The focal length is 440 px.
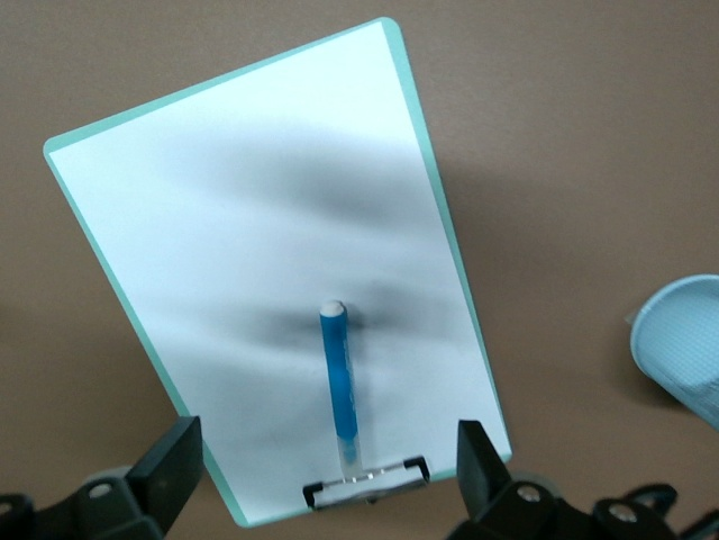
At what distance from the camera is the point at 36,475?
1.086ft

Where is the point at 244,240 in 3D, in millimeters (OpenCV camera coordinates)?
(-74, -20, 274)

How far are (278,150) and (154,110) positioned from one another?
7.5cm

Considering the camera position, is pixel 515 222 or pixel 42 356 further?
pixel 42 356

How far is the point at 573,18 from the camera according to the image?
238mm

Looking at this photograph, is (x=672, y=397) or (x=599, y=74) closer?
(x=599, y=74)

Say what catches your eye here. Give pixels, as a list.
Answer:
- pale blue mesh cup [685, 347]

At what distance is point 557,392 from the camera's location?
30.7 cm

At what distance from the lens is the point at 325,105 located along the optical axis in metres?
0.251

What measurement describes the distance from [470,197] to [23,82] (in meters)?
0.270

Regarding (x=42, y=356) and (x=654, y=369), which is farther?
(x=42, y=356)

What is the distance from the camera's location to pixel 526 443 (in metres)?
0.320

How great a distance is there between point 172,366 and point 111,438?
0.269 feet

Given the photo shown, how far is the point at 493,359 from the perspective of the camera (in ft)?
0.984

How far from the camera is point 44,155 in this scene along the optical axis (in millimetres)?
261

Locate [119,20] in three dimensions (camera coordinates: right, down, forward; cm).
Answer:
(-13.5, -14.0, 24.0)

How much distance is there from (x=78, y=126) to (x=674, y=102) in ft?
1.151

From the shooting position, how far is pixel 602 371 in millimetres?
302
